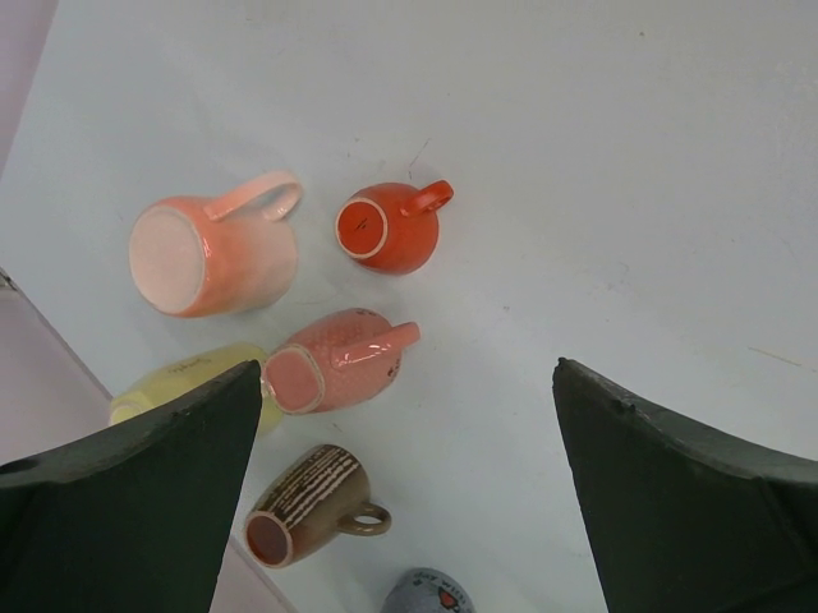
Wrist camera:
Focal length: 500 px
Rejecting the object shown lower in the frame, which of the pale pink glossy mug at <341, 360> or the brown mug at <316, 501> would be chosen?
the pale pink glossy mug
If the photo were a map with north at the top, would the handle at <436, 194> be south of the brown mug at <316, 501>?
no
